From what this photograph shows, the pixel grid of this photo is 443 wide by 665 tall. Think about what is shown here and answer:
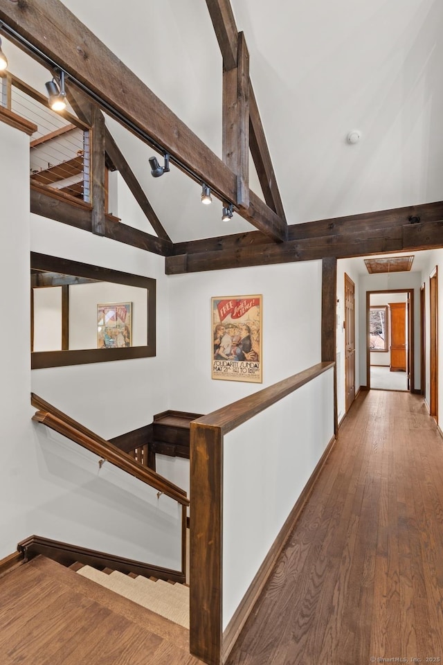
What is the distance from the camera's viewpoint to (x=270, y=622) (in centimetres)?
156

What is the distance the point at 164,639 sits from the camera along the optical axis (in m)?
1.48

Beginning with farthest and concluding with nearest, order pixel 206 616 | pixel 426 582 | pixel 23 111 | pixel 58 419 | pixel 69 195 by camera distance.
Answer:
pixel 23 111
pixel 69 195
pixel 58 419
pixel 426 582
pixel 206 616

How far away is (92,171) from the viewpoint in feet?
12.1

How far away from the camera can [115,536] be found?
9.91ft

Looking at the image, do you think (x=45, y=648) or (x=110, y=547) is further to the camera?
(x=110, y=547)

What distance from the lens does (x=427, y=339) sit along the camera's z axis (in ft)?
19.6

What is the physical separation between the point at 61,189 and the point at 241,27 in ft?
8.83

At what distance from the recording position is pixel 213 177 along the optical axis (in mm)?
2527

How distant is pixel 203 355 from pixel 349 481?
100 inches

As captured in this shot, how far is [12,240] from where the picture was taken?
2.21 meters

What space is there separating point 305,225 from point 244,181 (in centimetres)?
163

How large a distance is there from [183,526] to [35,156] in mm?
5103

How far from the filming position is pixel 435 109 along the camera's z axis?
3.00 meters

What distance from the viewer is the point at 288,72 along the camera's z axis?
304 centimetres

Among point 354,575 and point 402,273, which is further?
point 402,273

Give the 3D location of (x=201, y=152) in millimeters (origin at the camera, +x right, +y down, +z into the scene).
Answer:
(-135, -1234, 2389)

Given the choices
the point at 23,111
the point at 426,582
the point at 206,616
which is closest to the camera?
the point at 206,616

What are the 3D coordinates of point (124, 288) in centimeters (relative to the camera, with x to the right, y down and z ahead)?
(-133, -60, 480)

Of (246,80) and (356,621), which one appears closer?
(356,621)

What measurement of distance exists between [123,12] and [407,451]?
15.9 feet

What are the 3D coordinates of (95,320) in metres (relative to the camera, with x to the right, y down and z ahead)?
(-1.82, -0.17, 5.02)

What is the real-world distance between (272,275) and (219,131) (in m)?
1.73
